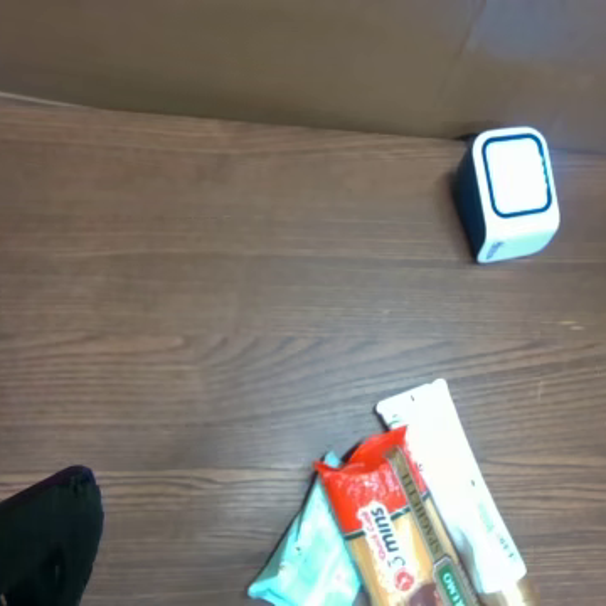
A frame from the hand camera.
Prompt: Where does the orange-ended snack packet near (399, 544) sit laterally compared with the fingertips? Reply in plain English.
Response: Seen from the wrist camera, the orange-ended snack packet near (399, 544) is offset from the fingertips by 1.4 centimetres to the right.

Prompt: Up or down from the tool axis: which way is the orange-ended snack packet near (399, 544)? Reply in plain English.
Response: In the gripper's frame, pointing straight at the orange-ended snack packet near (399, 544) requires the gripper to move down.

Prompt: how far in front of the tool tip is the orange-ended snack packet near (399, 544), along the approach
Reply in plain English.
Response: Measured along the approach axis, the fingertips are short of the orange-ended snack packet near (399, 544) by 24.7 centimetres.

